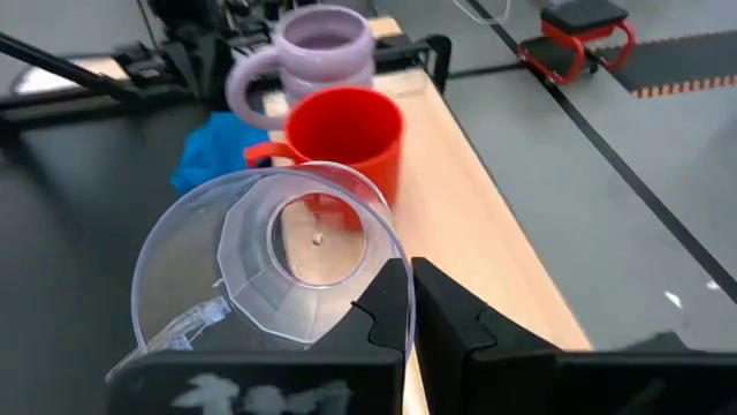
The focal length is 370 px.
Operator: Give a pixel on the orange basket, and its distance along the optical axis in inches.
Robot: I can't tell, because I don't see any orange basket.
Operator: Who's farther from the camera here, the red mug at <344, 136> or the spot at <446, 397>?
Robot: The red mug at <344, 136>.
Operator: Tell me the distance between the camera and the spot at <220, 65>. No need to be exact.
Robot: 18 inches.
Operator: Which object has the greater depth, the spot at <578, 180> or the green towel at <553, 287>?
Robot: I don't see the green towel anywhere in the frame.
